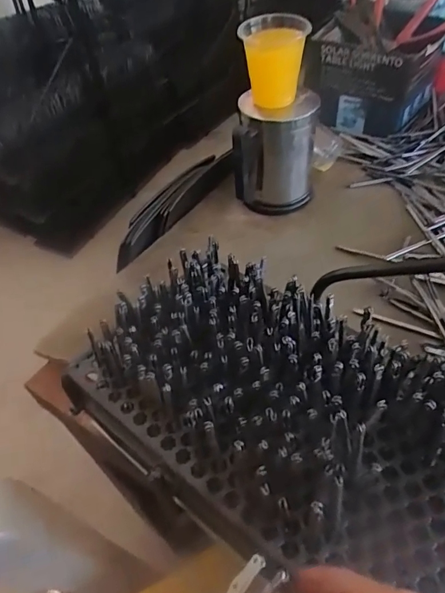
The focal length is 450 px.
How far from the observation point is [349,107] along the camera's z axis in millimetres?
548

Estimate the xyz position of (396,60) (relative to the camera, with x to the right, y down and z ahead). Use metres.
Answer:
(0.187, -0.253, 0.483)

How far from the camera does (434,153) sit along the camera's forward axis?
51.9 centimetres

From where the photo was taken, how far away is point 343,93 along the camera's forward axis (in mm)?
534

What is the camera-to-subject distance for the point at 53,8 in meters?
1.140

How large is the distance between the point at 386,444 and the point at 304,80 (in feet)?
1.540

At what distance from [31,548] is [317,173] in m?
0.453

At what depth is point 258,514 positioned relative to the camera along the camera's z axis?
0.223 m

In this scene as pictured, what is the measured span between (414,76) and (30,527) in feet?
1.823

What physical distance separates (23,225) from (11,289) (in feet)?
0.663

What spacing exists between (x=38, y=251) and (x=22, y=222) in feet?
0.287

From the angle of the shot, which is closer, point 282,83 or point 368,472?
point 368,472

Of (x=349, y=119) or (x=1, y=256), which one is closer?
(x=349, y=119)

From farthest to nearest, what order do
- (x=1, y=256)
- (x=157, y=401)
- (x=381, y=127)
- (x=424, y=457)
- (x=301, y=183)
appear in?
1. (x=1, y=256)
2. (x=381, y=127)
3. (x=301, y=183)
4. (x=157, y=401)
5. (x=424, y=457)

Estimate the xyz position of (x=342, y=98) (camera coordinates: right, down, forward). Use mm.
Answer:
(144, -236, 537)

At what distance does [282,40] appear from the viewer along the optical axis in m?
0.381

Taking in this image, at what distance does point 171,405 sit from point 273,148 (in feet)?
0.922

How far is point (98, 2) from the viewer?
1140 millimetres

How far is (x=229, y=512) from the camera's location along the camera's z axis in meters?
0.226

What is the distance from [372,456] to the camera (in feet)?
0.788

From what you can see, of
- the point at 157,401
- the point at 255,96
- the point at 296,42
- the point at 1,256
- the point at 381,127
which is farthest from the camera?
the point at 1,256

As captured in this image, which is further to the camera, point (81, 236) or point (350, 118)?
point (81, 236)

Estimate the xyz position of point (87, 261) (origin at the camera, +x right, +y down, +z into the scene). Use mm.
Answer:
(-381, -99, 1268)
